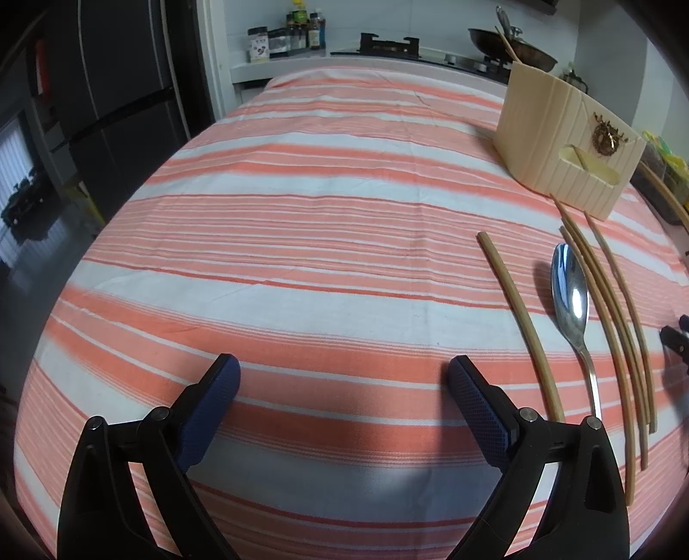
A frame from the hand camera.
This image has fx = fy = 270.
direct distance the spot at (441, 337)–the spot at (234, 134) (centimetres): 31
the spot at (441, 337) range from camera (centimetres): 12
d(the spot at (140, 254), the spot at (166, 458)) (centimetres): 16
